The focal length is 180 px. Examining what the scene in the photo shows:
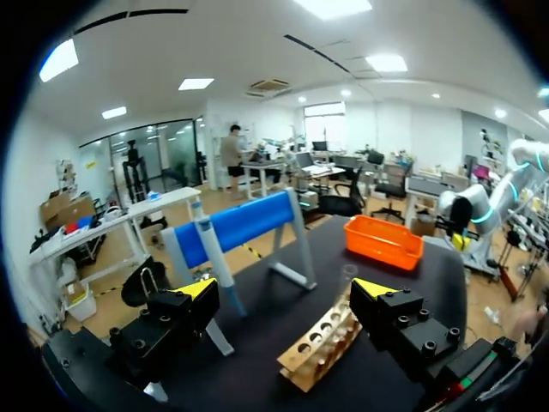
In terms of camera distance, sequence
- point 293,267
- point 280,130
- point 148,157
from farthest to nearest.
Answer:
point 280,130
point 148,157
point 293,267

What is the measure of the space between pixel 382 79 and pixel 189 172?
19.339 feet

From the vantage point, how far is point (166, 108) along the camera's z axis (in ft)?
11.974

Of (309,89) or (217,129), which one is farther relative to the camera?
(217,129)

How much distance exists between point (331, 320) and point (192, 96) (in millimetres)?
4938

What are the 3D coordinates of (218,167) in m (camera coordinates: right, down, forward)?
(-1.737, -1.257, 4.512)

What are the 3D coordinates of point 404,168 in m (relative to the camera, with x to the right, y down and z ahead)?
(2.420, -0.934, 2.999)

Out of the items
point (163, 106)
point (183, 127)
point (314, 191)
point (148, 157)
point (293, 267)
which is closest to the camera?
point (293, 267)

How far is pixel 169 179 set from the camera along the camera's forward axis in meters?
4.811

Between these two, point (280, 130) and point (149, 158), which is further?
point (280, 130)

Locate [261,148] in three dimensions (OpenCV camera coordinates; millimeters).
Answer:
(-398, -1169, 3058)

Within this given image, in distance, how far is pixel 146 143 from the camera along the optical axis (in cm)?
393.5

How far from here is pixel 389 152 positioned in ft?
14.025

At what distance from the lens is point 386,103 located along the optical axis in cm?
376.7

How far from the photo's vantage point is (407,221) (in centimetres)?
169.2

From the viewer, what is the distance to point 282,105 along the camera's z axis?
5.377 m

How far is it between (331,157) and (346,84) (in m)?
2.480

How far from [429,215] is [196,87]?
15.371 ft

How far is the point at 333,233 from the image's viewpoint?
757mm

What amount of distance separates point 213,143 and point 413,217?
15.134 feet

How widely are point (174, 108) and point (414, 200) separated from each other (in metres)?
5.860

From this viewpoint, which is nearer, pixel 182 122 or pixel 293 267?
pixel 293 267

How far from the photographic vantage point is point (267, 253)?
1972 millimetres
